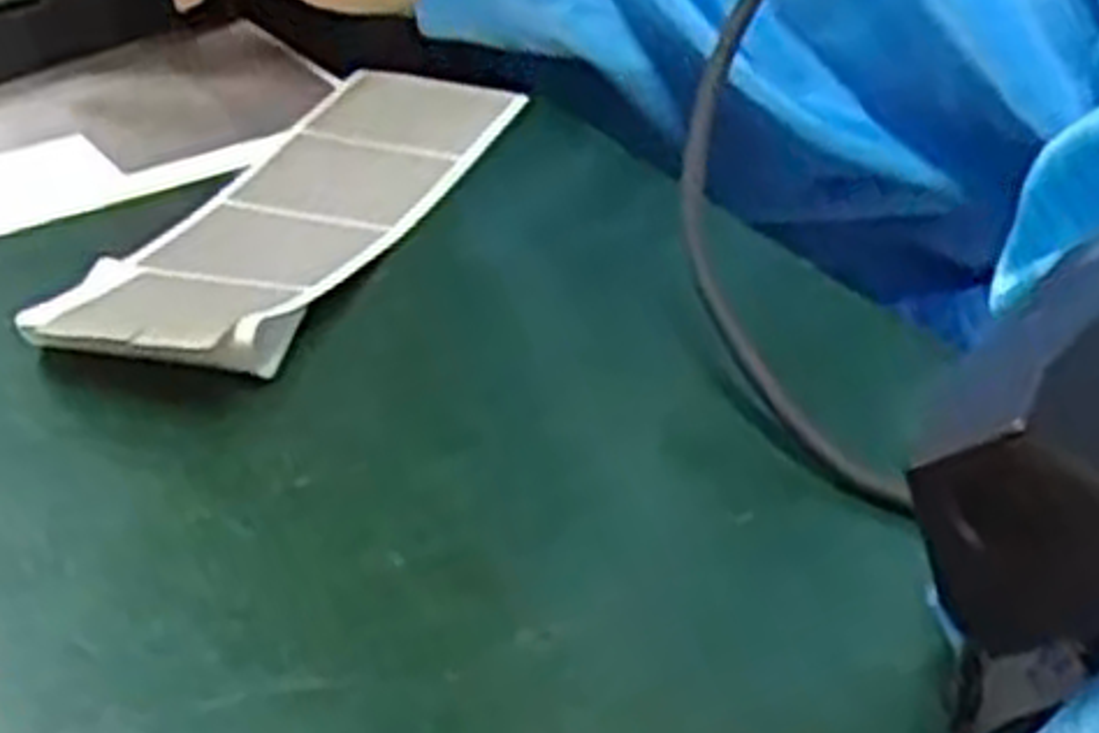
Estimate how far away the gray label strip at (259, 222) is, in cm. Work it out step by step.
Endpoints: (17, 327), (527, 101)
True span ≈ 14.7 cm
Apparent span = sqrt((527 - 17)^2 + (327 - 101)^2) = 558 px
Focal length ≈ 1640 px
Depth = focal length * true span / apparent span = 1640 * 14.7 / 558 = 43.2 cm
